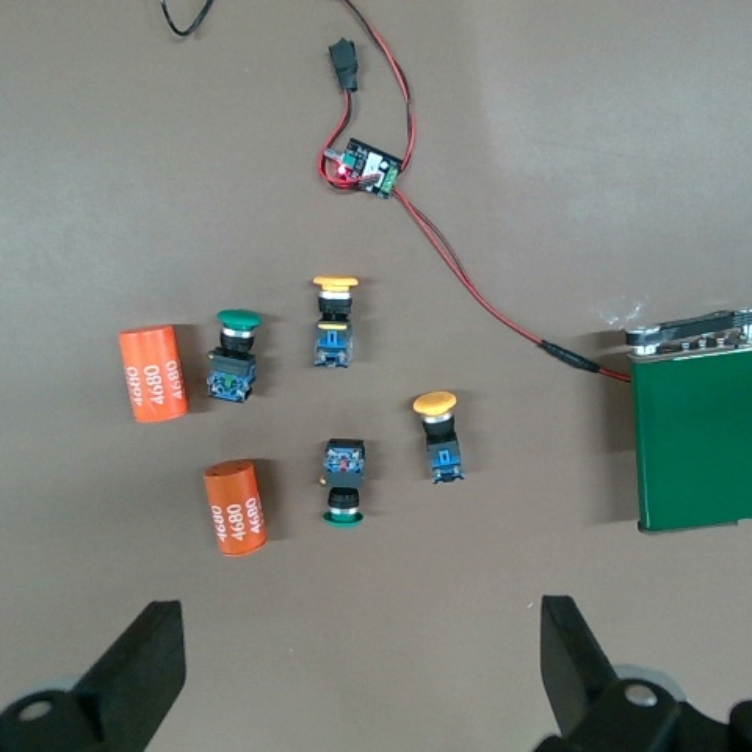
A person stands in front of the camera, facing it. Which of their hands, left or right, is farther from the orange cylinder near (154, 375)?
left
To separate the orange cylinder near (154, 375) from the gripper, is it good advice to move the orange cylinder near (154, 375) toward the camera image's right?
no
